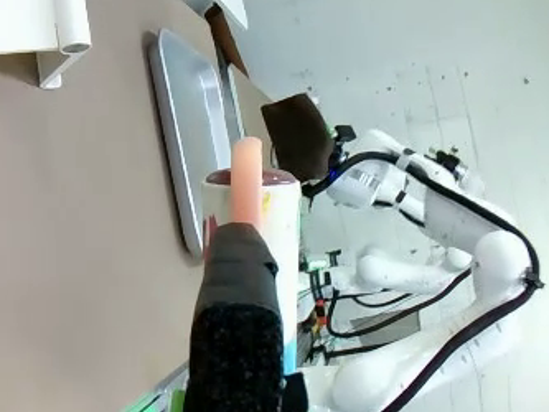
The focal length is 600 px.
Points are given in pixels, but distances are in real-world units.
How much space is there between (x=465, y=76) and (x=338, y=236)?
4.702 feet

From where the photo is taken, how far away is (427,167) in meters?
1.242

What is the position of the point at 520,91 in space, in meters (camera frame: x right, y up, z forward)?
(1.632, 0.753, 3.686)

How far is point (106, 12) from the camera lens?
71.9 centimetres

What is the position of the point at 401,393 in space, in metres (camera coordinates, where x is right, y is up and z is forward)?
(0.213, -0.301, 0.932)

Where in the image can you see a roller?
(244, 236)

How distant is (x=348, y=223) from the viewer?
3.350m

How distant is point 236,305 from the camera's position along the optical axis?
11.6cm

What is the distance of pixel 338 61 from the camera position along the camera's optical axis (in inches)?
157.45

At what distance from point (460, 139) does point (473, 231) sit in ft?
9.402

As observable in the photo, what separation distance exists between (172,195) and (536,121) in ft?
11.273

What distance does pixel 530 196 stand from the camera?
368.7cm

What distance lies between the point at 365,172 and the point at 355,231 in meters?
2.095

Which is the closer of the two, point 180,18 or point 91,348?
point 91,348

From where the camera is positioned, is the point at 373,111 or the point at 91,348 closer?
the point at 91,348

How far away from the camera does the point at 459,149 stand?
3.811 m

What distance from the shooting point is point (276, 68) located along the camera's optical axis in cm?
411.6

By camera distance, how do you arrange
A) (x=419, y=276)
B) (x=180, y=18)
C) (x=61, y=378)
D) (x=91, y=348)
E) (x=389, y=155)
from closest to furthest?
(x=61, y=378) < (x=91, y=348) < (x=180, y=18) < (x=389, y=155) < (x=419, y=276)
